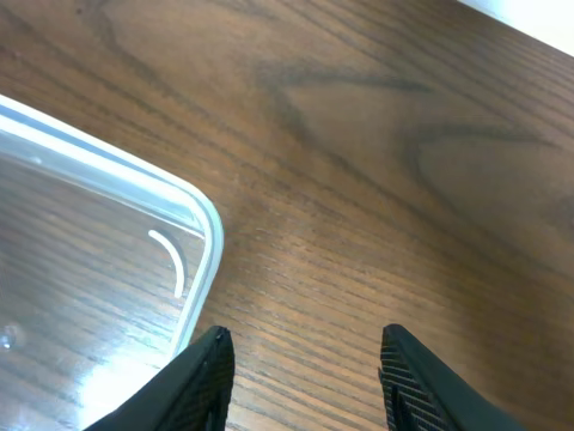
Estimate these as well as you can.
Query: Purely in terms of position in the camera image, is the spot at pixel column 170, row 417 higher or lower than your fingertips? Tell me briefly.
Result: The spot at pixel column 170, row 417 is lower in the camera image.
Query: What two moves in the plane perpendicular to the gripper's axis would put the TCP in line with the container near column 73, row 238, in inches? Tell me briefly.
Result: Move 4.8in left and 1.1in down.
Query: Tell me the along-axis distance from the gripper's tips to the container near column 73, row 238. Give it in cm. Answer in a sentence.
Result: The forward offset of the container near column 73, row 238 from the gripper's fingertips along the approach axis is 10.9cm.
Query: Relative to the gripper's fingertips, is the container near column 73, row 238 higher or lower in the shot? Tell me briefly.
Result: In the shot, the container near column 73, row 238 appears higher than the gripper's fingertips.
